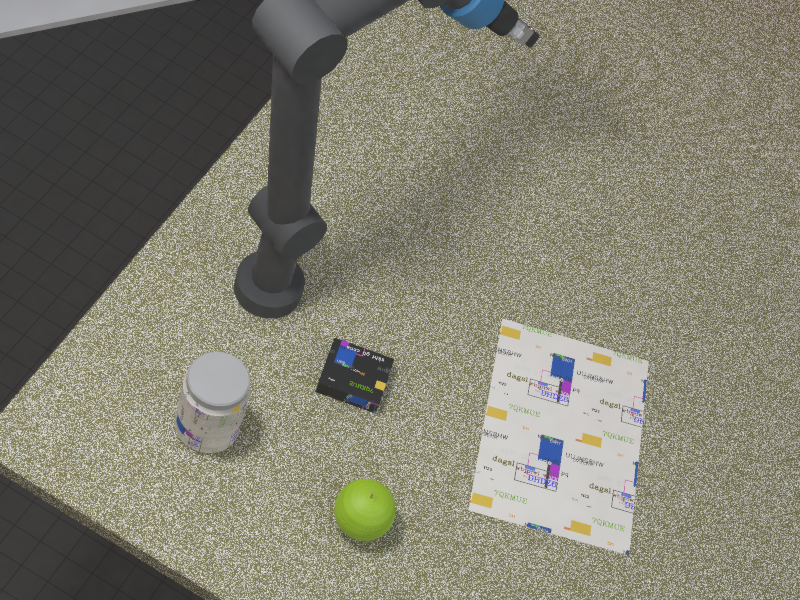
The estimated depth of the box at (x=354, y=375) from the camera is 1.86 meters.
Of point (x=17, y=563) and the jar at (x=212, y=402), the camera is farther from point (x=17, y=563).
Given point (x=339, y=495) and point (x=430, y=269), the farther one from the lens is point (x=430, y=269).
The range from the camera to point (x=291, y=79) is 1.52 meters.
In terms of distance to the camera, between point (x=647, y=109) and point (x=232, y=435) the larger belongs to point (x=647, y=109).
